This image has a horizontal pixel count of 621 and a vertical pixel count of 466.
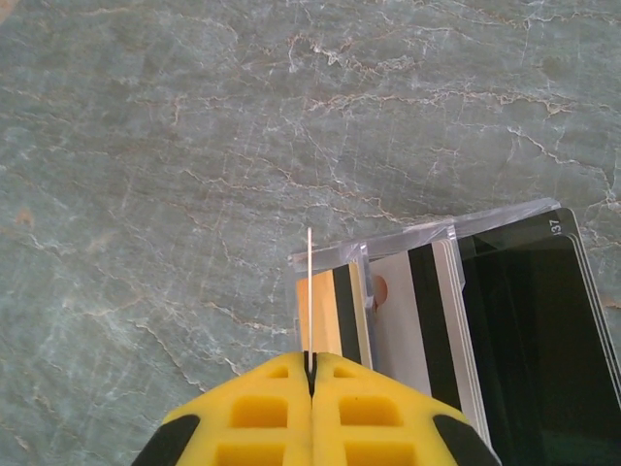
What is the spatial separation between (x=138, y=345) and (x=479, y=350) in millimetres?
191

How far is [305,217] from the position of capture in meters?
0.214

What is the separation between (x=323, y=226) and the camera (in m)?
0.210

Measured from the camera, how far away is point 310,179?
0.219 m

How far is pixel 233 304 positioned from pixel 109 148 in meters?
0.151

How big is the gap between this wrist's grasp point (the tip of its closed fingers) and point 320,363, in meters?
0.012

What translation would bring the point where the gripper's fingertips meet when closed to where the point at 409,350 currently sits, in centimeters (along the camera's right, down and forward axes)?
(3.6, 1.0, 4.9)

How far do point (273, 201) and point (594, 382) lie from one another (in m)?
0.166

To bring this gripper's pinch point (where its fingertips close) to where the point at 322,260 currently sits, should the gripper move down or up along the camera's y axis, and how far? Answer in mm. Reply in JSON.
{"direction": "up", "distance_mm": 21}

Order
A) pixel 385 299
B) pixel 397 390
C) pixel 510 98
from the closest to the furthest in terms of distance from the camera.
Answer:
pixel 397 390 < pixel 385 299 < pixel 510 98

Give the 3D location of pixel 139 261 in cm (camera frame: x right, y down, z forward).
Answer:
(-11.1, 2.0, 23.9)

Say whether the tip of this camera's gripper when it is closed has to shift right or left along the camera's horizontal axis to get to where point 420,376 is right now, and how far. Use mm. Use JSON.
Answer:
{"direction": "right", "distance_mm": 38}

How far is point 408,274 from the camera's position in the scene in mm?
147

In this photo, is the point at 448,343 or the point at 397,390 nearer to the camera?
the point at 397,390

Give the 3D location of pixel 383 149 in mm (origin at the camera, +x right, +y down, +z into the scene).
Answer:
(38, -45, 210)

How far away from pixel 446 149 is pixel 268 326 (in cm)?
13.5

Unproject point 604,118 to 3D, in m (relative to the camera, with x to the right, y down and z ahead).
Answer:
(0.141, -0.054, 0.183)

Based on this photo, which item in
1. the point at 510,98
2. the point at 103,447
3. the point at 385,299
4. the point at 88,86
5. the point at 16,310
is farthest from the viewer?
the point at 88,86

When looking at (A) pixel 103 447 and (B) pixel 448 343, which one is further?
(A) pixel 103 447

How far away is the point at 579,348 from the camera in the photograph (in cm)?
11.0

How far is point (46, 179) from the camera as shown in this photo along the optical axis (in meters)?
0.278

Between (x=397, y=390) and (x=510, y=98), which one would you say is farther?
(x=510, y=98)

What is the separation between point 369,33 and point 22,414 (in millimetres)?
321

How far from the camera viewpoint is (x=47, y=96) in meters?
0.298

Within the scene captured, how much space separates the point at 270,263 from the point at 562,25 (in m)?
0.201

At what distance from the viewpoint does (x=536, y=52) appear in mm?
199

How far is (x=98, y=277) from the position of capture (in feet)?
0.804
